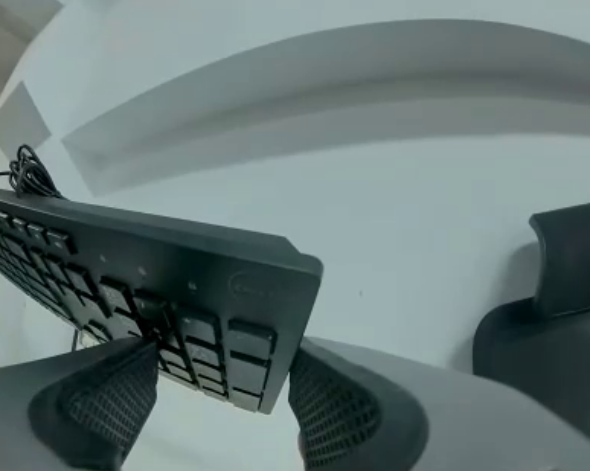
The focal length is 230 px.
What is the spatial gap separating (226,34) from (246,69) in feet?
0.262

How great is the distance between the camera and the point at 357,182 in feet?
1.508

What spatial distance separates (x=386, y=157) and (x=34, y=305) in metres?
0.922

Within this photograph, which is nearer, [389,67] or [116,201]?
[389,67]

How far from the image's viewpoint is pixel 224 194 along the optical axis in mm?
494

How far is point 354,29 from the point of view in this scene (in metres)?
0.336

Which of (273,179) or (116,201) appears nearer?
(273,179)

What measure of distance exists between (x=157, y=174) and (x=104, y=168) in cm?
26.6

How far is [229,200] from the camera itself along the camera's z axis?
0.490m

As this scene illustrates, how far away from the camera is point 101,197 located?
1.817 ft

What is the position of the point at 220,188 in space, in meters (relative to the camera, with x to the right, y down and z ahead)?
(-0.167, -0.109, 0.497)

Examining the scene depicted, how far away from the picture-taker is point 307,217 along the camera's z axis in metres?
0.462

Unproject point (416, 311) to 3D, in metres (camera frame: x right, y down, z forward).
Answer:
(0.223, 0.135, 0.409)

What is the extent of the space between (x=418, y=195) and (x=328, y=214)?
17.7cm

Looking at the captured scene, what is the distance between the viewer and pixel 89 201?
54.4cm

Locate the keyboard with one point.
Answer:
[197, 281]

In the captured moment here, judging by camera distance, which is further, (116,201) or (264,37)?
(116,201)

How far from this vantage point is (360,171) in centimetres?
46.2
